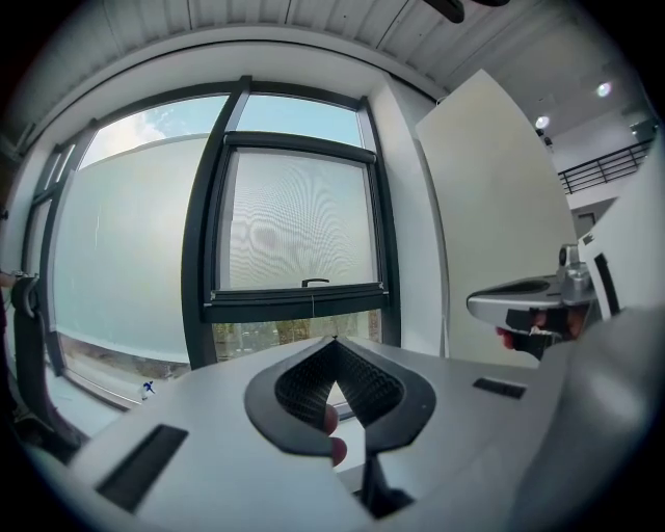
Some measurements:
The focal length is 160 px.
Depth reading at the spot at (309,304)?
About 66.2 centimetres from the camera.
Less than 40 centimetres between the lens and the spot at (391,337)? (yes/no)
No.
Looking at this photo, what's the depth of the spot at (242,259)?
Around 64.4 centimetres.
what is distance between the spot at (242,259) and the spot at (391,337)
Close to 83.1 centimetres.
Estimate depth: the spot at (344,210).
The camera is 83.7 centimetres from the spot at (344,210).
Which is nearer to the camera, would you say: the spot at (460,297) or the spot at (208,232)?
the spot at (460,297)
